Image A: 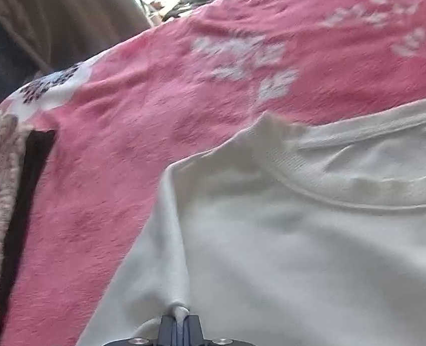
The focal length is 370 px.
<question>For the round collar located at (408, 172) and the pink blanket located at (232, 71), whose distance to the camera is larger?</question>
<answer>The pink blanket</answer>
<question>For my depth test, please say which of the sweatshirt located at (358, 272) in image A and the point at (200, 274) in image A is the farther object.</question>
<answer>The point at (200, 274) in image A</answer>
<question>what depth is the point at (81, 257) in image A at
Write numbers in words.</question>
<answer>Two hundred sixty-eight millimetres</answer>
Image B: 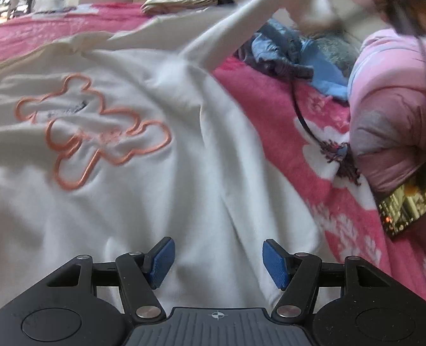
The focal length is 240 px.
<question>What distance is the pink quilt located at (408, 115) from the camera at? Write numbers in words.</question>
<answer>Two hundred sixty-six millimetres</answer>
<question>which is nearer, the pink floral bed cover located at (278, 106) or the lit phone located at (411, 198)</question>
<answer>The lit phone</answer>
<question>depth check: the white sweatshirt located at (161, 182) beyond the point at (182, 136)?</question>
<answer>No</answer>
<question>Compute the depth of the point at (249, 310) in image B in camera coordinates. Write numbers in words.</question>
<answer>Sixty-one millimetres</answer>
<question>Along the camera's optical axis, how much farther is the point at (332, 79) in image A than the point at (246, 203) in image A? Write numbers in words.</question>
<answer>Forty-six millimetres</answer>
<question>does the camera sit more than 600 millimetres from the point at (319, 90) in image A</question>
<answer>No</answer>
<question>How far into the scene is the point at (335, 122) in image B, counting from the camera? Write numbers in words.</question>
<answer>Four hundred ninety-three millimetres</answer>
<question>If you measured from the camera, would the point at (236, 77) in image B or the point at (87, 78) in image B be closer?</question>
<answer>The point at (87, 78) in image B</answer>
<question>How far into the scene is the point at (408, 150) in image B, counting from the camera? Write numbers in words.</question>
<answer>Three hundred two millimetres</answer>
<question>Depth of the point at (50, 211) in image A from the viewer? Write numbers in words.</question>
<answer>Three hundred twenty-nine millimetres</answer>
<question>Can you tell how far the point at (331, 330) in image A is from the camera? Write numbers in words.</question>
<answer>One hundred fifty-four millimetres</answer>
